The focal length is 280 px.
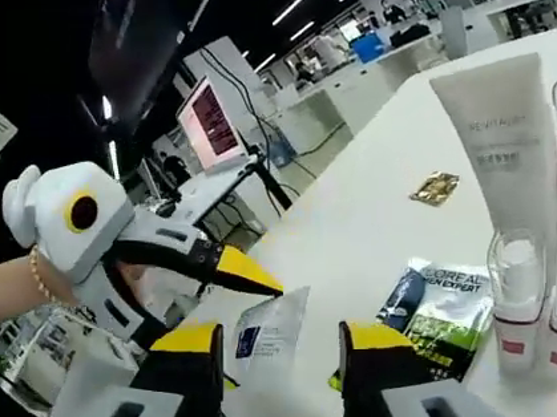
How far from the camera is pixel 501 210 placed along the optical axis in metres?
0.118

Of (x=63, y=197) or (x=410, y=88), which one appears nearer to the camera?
(x=63, y=197)

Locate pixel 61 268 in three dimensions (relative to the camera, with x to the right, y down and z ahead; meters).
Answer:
(-0.146, 0.042, 0.145)

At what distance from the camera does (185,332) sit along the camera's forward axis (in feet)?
0.321

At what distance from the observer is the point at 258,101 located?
3904 millimetres

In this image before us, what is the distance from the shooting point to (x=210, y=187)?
0.756m

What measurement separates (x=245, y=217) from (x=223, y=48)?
3.386 meters

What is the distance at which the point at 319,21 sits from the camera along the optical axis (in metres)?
4.590

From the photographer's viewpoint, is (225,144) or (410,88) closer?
(225,144)

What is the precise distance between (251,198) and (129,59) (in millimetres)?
1709

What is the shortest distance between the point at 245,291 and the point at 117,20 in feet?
2.454

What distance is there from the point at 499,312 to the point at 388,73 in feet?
8.864

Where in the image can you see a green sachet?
(436, 304)

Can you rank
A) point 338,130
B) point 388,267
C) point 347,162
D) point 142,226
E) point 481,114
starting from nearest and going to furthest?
point 481,114 < point 142,226 < point 388,267 < point 347,162 < point 338,130

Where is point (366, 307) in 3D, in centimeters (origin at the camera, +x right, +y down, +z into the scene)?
(9.4, 10.7, 28.0)

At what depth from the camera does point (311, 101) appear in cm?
365.1

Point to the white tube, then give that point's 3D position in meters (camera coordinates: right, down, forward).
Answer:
(511, 148), at (0.109, -0.027, 0.095)

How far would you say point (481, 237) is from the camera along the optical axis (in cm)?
23.7

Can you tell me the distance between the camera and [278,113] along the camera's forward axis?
3558mm
